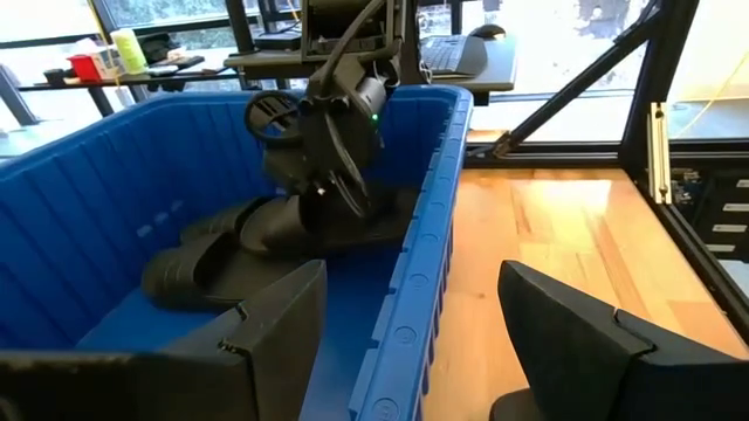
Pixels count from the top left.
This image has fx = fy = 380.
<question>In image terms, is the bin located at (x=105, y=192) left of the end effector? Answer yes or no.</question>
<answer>Yes.</answer>
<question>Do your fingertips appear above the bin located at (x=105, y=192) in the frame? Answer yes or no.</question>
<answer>No.</answer>
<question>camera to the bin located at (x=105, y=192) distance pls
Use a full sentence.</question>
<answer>In camera coordinates, the bin located at (x=105, y=192) has a depth of 15.1 inches.</answer>
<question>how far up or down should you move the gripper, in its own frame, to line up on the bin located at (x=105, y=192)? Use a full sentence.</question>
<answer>The TCP, moving up or down in the end effector's frame to center on the bin located at (x=105, y=192), needs to go 2.1 inches down.</answer>
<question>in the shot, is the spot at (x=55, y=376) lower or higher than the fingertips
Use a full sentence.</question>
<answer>The spot at (x=55, y=376) is lower in the shot.</answer>
